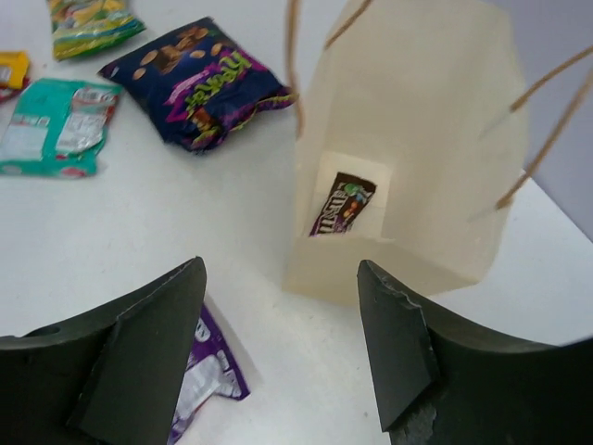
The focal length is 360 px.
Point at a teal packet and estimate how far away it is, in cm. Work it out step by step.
Location: (54, 136)
Edge pixels: (9, 125), (106, 132)
Apparent size = √((106 − 9)² + (132 − 125)²) = 97 px
Real size ≈ 12.5 cm
Depth = focal length × real size ÷ apparent size = 360 × 12.5 ÷ 97 = 46.4 cm
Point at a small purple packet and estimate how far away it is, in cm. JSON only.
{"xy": [213, 373], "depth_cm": 39.6}
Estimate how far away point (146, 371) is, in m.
0.092
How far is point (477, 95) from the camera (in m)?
0.297
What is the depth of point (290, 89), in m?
0.489
